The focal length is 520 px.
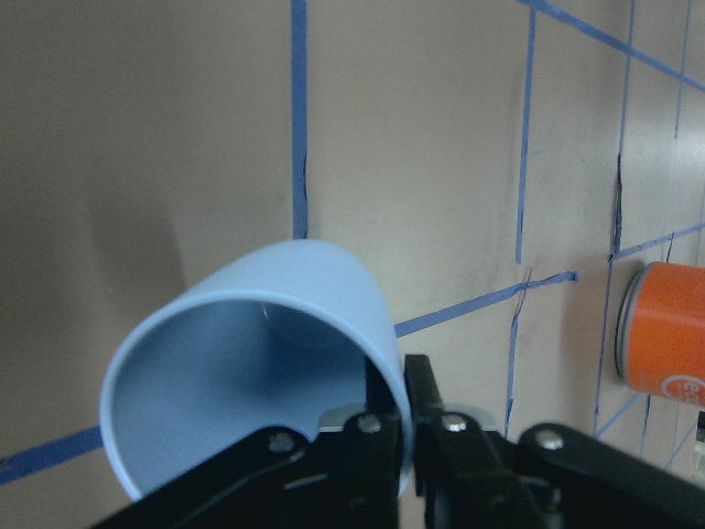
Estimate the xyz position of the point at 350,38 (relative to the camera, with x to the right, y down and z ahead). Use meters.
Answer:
(-0.006, -0.122, 0.280)

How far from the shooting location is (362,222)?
0.307 m

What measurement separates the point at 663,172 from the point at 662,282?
17.6 centimetres

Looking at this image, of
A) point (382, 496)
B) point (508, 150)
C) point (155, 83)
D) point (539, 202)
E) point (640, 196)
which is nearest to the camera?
point (382, 496)

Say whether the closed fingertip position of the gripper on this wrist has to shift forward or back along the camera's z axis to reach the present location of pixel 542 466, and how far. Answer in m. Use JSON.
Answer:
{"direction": "back", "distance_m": 0.058}

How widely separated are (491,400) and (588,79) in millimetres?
327

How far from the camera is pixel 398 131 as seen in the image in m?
0.318

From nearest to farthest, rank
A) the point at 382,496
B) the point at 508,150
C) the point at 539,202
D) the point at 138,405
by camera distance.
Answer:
1. the point at 382,496
2. the point at 138,405
3. the point at 508,150
4. the point at 539,202

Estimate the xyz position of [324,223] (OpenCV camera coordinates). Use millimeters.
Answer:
(-21, -22, 285)

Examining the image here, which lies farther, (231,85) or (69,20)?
(231,85)

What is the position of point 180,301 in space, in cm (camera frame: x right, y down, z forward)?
(-4.7, 1.0, 13.2)

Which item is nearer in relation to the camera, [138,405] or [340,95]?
[138,405]

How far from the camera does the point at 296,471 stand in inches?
4.07

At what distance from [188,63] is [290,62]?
0.054 meters

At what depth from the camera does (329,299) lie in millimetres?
145

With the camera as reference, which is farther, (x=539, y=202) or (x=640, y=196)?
(x=640, y=196)

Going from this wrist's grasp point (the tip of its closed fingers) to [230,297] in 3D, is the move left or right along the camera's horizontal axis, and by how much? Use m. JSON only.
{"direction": "left", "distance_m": 0.044}

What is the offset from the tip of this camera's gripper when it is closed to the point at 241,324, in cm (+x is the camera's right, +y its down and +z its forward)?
(-6.2, -1.2, 6.0)

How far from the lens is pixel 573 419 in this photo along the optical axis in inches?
23.74

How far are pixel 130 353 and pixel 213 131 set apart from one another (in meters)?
0.124

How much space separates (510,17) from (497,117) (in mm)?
76

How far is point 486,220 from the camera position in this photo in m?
0.406

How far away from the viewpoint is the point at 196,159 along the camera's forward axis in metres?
0.226

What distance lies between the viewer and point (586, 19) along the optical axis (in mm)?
488

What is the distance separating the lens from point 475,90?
371 millimetres

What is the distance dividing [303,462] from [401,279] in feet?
0.786

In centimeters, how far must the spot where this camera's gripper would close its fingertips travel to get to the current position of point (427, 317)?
21.0
